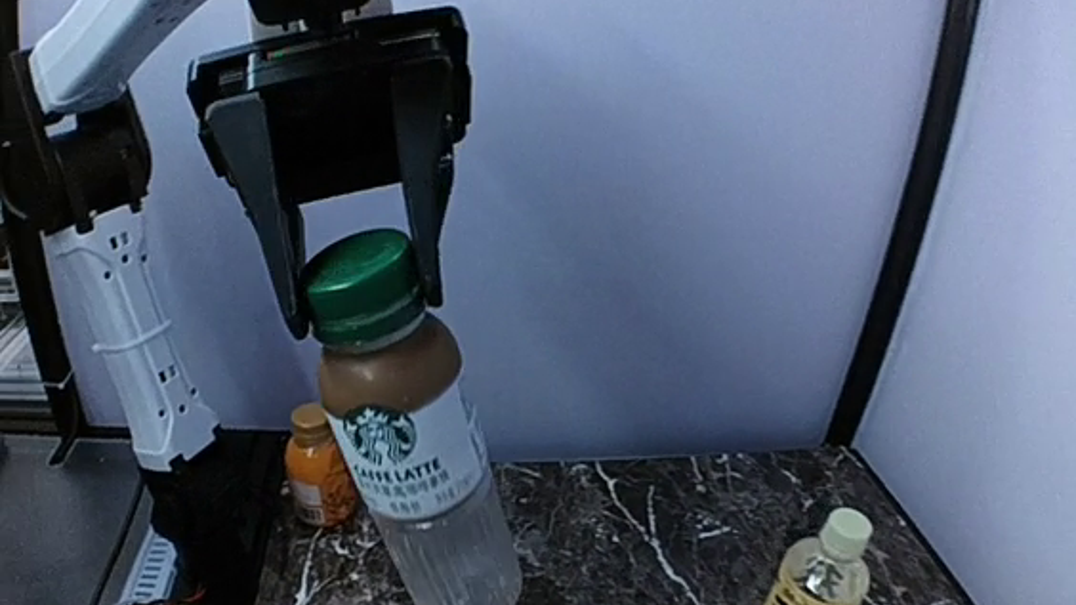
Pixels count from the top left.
### Which direction, left or right, would a camera pan that heads away from the yellow-labelled bottle near (815, 596)?
left

### From the camera's spot, on which side of the label near (416, 462) should I tell someone to look for the yellow-labelled bottle near (815, 596), right or left?
right

### In a list sorted by decreasing x-coordinate, would an object exactly at the image centre come before or after the dark green cap near (363, 285)?
before

### To bring the camera into contact with one of the yellow-labelled bottle near (815, 596) or the label near (416, 462), which needs less travel?
the label

